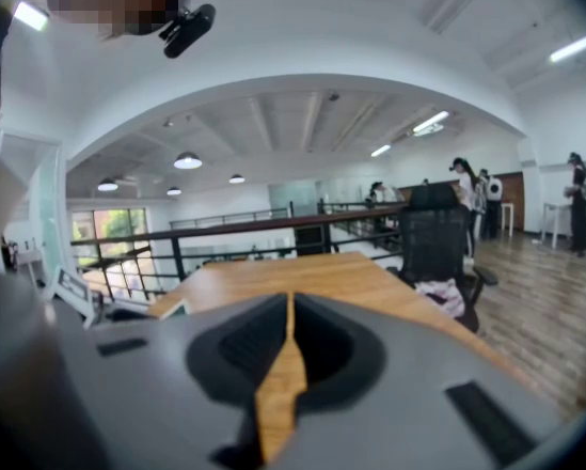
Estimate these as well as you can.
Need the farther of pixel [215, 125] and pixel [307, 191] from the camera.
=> Pixel [307, 191].
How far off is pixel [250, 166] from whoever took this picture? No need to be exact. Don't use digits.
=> Six hundred sixteen centimetres.
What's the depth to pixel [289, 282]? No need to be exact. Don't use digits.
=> Seventy centimetres.
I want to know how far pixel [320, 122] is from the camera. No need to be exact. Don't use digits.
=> Four hundred eight centimetres.
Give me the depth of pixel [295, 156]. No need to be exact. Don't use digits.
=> Six hundred nineteen centimetres.
